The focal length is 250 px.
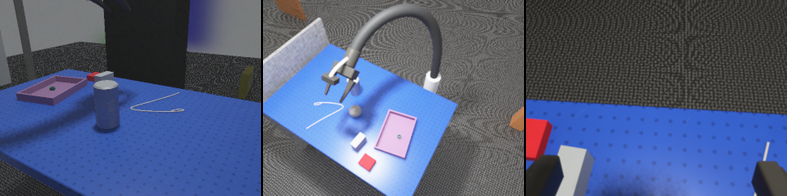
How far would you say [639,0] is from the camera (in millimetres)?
1602

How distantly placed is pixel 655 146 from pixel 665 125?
3.9 cm

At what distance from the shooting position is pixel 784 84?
4.385 ft

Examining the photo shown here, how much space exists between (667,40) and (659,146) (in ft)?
3.737

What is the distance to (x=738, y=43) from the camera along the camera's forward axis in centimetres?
145.7

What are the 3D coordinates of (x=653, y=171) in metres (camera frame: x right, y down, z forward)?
(-0.004, 0.109, 0.374)

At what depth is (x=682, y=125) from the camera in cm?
40.9

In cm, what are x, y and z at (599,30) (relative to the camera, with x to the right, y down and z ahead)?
(-34.0, -39.6, 147.8)

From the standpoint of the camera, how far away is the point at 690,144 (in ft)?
1.295

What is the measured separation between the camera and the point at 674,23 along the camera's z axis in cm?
151.7

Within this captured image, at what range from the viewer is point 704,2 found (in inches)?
63.27

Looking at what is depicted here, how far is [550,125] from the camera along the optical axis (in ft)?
1.290

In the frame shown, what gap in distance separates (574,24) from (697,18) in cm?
74.2

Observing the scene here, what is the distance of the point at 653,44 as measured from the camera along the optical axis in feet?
4.727

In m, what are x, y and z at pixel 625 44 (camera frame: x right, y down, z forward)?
(-0.180, -0.304, 1.434)
